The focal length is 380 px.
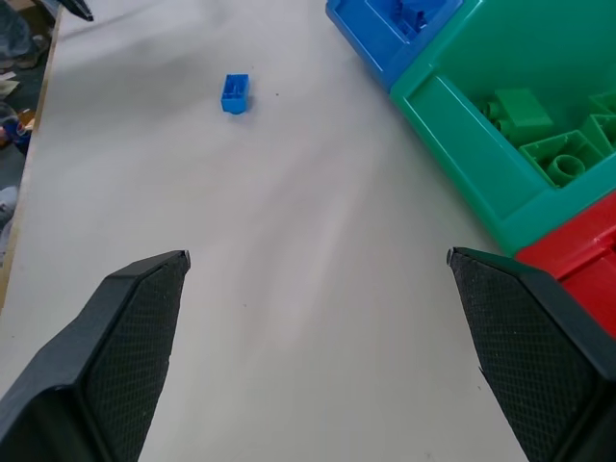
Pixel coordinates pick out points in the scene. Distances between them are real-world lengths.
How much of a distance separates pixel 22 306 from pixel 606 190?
24.7 centimetres

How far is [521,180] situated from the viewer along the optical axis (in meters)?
0.147

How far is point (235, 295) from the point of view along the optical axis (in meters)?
0.185

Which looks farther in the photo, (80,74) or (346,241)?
(80,74)

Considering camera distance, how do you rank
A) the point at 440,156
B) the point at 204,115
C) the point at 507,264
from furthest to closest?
the point at 204,115
the point at 440,156
the point at 507,264

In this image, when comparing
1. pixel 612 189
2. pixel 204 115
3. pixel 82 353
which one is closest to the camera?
pixel 82 353

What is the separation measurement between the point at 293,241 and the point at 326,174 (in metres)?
0.050

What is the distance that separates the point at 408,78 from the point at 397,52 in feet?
0.070

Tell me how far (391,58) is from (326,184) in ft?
0.259

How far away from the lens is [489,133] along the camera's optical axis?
6.44 inches

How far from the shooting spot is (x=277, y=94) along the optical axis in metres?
0.273

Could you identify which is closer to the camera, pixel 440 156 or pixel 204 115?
pixel 440 156

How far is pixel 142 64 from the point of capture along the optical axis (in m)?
0.300

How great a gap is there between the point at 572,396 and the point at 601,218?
86mm

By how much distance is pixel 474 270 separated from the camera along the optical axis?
0.295ft

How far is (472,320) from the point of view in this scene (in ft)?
0.300

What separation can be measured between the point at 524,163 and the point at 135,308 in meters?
0.150

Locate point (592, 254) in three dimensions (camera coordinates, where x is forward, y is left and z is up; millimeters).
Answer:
(123, -95, -8)

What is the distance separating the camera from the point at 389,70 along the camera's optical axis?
0.210 m

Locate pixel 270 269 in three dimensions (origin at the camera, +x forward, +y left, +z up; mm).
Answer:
(193, 16, -20)

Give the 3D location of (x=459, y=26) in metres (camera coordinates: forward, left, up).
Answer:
(0.177, -0.074, 0.096)

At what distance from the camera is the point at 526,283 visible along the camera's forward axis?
0.072 meters

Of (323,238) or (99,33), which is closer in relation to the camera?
(323,238)
